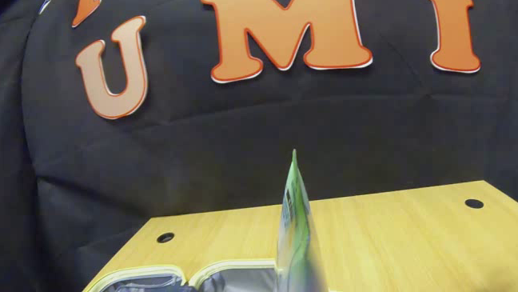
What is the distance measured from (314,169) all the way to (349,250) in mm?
247

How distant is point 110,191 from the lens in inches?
28.78

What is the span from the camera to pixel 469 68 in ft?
1.427

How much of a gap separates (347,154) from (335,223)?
187 mm

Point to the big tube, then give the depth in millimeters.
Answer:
(299, 275), 94 millimeters

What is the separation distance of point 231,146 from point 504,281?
26.00 inches

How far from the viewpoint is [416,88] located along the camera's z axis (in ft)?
1.623

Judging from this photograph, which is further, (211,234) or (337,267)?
(211,234)

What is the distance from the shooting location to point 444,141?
0.508m

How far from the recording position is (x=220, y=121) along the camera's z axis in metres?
0.611

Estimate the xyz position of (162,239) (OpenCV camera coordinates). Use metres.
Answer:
(-0.276, 0.272, 0.618)

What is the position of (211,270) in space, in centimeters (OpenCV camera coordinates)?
(-8.6, 22.1, 36.1)

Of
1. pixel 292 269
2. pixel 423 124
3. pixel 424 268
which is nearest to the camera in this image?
pixel 292 269

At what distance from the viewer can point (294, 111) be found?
1.884ft

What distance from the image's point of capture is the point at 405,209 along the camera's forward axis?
1.660 ft

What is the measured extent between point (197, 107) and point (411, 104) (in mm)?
506

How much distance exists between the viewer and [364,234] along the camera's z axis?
0.455m

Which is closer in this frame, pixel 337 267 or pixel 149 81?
pixel 337 267
